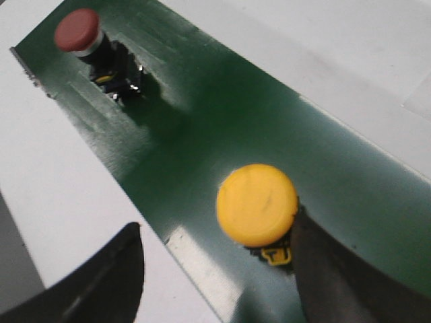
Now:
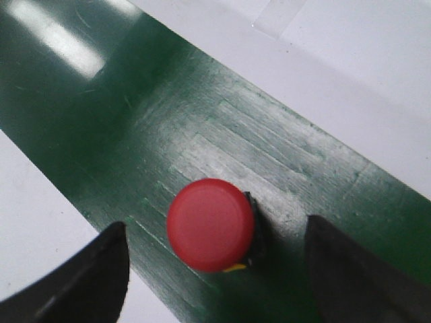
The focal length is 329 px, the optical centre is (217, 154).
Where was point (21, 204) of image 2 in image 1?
hidden
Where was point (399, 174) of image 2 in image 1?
out of view
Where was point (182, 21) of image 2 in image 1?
[316, 95]
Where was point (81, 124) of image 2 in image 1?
hidden
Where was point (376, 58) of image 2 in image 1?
out of view
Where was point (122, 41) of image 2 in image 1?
[276, 124]
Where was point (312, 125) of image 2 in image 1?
out of view
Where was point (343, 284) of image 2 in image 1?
on the gripper
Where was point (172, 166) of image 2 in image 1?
hidden
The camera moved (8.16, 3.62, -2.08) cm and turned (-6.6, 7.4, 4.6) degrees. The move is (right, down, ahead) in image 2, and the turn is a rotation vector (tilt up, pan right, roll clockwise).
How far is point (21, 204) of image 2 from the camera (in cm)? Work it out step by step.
Match in image 1: hidden, so can't triangulate
Depth ~ 32.3 cm
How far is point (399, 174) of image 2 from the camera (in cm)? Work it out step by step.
Match in image 1: out of view, so can't triangulate
Depth ~ 25.5 cm
